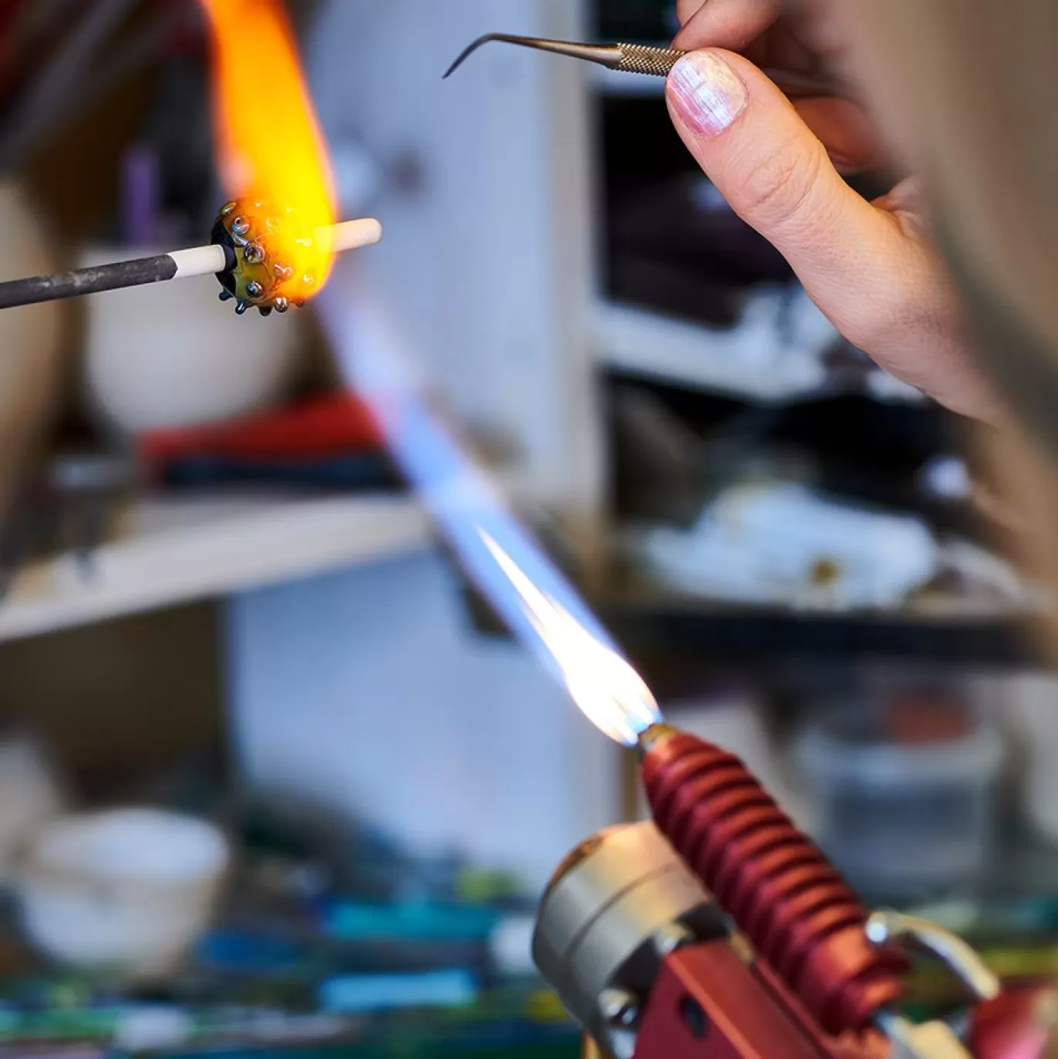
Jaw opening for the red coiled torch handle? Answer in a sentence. I'd estimate 2.6 centimeters.
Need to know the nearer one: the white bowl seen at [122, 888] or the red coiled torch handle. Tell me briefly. Looks like the red coiled torch handle.
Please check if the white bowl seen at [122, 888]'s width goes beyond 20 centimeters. no
